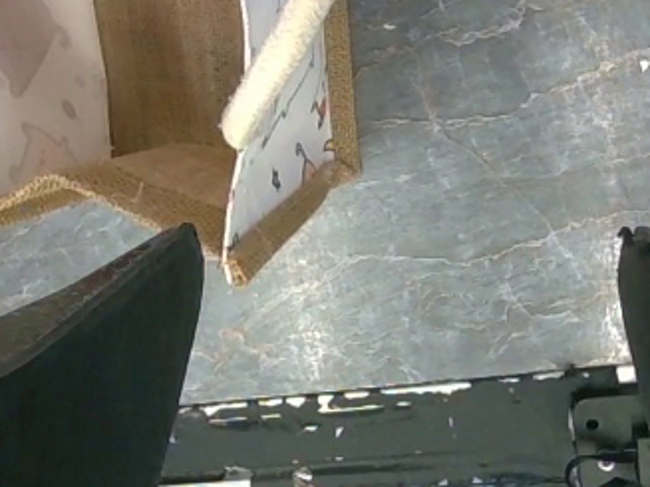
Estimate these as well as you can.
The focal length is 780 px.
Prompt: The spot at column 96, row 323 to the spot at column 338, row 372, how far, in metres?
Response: Approximately 0.330m.

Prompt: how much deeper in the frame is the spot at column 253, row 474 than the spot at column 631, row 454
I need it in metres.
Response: About 0.064m.

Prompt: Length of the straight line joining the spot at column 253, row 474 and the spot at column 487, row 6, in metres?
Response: I'd say 0.287m.

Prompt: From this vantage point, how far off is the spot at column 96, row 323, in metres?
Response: Around 0.106m.

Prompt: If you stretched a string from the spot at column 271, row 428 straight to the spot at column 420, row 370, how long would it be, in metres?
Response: I get 0.092m.

